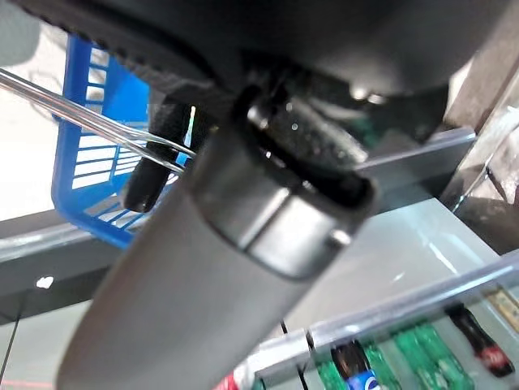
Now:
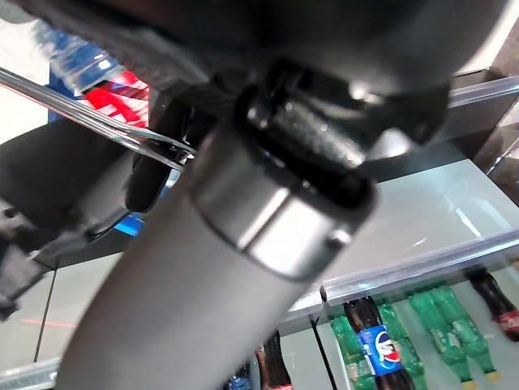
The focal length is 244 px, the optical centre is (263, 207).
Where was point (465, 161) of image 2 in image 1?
[431, 200]
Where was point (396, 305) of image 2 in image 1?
[382, 346]
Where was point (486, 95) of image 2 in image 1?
[444, 143]
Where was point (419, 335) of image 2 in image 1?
[407, 376]
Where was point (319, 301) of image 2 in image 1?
[305, 349]
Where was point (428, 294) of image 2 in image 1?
[412, 333]
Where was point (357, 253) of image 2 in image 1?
[340, 292]
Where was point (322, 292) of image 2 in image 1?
[308, 338]
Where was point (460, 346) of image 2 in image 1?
[447, 386]
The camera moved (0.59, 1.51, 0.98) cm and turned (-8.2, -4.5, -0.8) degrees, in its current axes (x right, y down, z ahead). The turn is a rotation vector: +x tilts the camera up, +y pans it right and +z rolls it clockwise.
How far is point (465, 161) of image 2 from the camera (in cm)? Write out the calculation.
Same point in image 1: (431, 200)
Lens distortion: small
Corrected for the turn = (431, 200) rotated by (8.2, 4.5, 0.8) degrees = (464, 166)
Parallax in y = 166 - 161 = 5 px, too small to triangulate
Estimated depth ≈ 95.4 cm
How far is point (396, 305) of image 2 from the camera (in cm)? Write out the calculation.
Same point in image 1: (382, 346)
Lens distortion: small
Corrected for the turn = (382, 346) rotated by (8.2, 4.5, 0.8) degrees = (396, 309)
Parallax in y = 309 - 305 = 4 px, too small to triangulate
Estimated depth ≈ 66.5 cm
